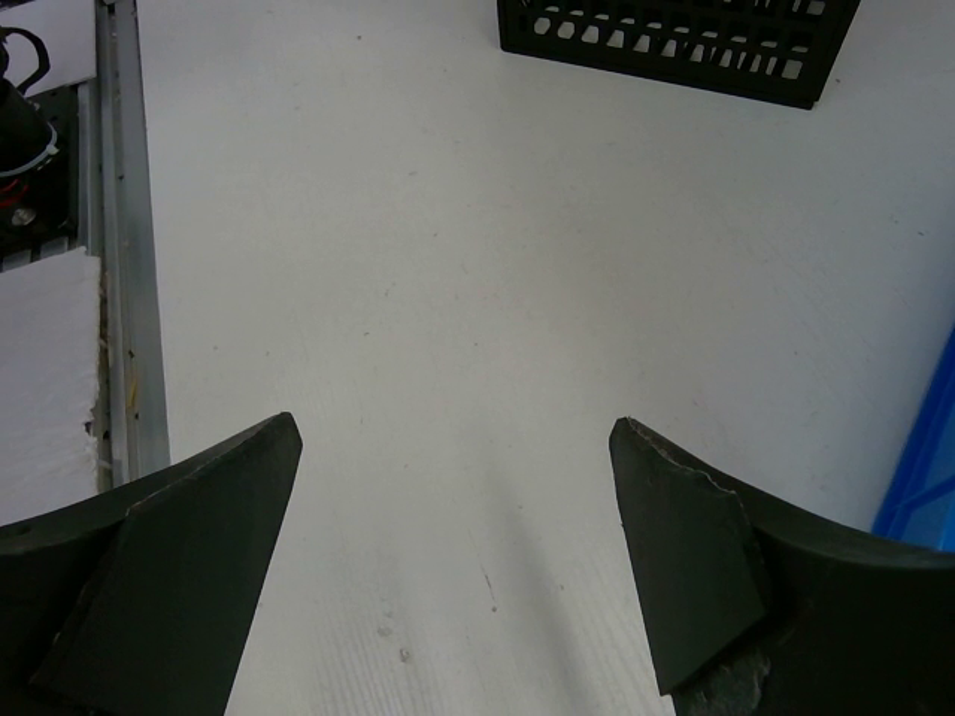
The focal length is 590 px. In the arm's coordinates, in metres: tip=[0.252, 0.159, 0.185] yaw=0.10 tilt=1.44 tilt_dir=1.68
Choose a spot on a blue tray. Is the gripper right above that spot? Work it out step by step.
Blue tray: at (916, 513)
Spot straight below the gripper: (495, 576)
Gap right in the picture ~ 0.186 m
Gap up in the picture ~ 0.014 m
Picture right, in the arm's axes = (cos(yaw), sin(yaw)) = (cos(0.10), sin(0.10)) = (0.995, 0.100)
Picture up, in the arm's axes = (-sin(yaw), cos(yaw)) = (-0.100, 0.995)
Move = gap right * picture right + gap up * picture up = 0.186 * (0.995, 0.100) + 0.014 * (-0.100, 0.995) = (0.184, 0.033) m
Goal = tip + move = (0.252, 0.159) + (0.184, 0.033) = (0.436, 0.192) m
Distance to move = sqrt(0.184**2 + 0.033**2) = 0.187 m
Lined up (within 0.02 m)? 0.187 >= 0.02, so no
